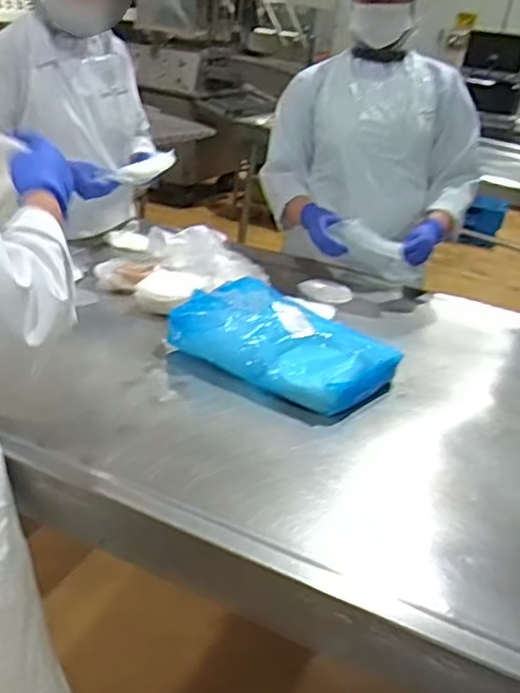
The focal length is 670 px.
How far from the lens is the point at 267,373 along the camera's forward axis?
1108mm

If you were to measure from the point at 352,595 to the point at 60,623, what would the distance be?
4.340ft

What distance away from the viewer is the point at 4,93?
62.17 inches

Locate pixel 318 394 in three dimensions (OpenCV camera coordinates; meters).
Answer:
(0.093, 0.078, 1.075)

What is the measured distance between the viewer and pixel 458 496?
0.981m

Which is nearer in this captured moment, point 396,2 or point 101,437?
point 101,437

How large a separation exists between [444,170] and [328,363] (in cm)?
78.5

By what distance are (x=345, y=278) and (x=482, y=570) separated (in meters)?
0.978

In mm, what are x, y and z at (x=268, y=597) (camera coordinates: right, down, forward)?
(10, 301, 786)

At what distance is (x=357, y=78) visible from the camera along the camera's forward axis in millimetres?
1678

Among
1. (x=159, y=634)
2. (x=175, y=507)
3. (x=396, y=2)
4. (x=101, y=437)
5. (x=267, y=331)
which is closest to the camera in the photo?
(x=175, y=507)

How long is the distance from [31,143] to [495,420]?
865mm

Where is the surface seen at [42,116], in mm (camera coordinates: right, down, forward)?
(-524, -551, 1601)

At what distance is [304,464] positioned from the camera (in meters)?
0.990

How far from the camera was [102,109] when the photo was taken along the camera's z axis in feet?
5.491

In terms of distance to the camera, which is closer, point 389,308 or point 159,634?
point 389,308

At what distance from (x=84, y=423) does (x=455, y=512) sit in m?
0.549

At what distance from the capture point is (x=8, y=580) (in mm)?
839

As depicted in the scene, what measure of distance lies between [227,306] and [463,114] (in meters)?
0.802

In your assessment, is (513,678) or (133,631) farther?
(133,631)

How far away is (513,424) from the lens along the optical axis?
3.876 feet

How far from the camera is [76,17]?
5.020 feet

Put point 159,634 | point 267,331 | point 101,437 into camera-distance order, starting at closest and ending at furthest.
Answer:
1. point 101,437
2. point 267,331
3. point 159,634
